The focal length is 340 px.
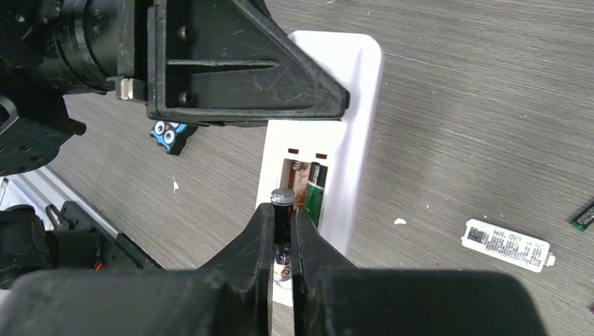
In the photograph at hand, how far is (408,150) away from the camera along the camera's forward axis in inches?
12.31

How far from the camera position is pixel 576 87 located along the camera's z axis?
10.38 inches

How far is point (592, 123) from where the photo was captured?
0.840ft

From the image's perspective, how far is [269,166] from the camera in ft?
0.539

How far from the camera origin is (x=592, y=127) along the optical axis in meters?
0.256

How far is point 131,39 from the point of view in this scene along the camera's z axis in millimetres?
153

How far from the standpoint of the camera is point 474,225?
279 millimetres

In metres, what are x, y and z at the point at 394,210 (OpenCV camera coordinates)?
(0.089, 0.039, 0.310)

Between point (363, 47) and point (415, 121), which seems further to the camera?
point (415, 121)

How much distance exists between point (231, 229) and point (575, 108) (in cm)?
33.3

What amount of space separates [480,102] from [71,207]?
55.9 centimetres

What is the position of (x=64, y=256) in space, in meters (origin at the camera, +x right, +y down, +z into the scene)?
(-0.297, 0.113, 0.423)

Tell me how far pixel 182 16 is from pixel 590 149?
11.51 inches

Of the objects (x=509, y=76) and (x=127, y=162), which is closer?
(x=509, y=76)

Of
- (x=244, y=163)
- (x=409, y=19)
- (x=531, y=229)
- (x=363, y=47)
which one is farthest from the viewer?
(x=244, y=163)

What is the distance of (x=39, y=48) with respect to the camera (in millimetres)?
186

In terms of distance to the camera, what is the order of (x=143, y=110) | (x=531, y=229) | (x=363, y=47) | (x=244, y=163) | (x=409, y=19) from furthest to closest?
(x=143, y=110), (x=244, y=163), (x=409, y=19), (x=531, y=229), (x=363, y=47)

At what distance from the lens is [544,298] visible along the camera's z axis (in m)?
0.253

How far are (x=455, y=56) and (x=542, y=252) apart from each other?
0.175m

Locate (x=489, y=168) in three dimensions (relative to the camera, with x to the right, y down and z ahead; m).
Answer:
(0.158, 0.000, 0.282)

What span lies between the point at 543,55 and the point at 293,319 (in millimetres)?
322

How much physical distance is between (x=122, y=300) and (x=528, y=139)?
0.316 meters
